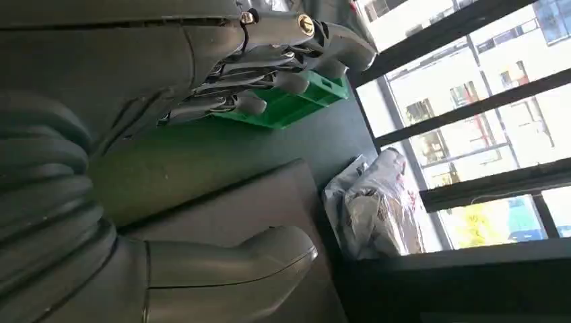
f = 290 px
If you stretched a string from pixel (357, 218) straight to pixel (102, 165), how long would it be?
about 303 mm
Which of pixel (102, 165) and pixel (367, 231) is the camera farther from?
pixel (367, 231)
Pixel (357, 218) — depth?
about 394 mm
